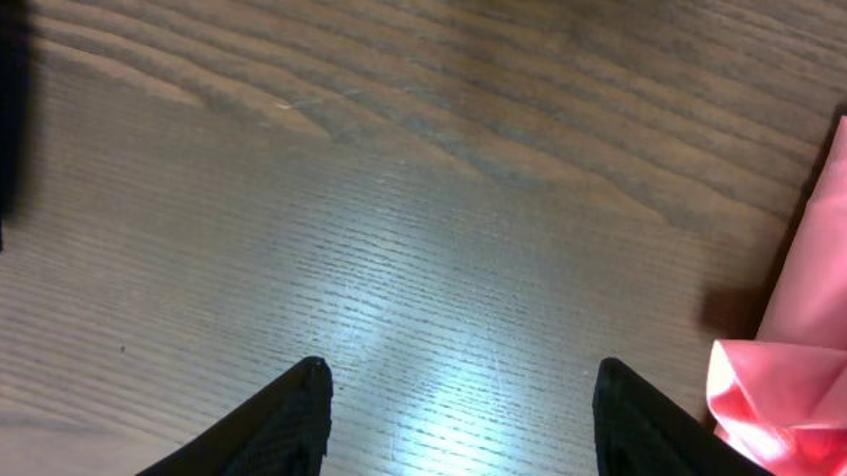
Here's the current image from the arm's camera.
finger alignment to the pink cloth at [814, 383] ... 14cm to the right; 7cm down
the pink cloth approach depth from the jaw tips ... 7cm
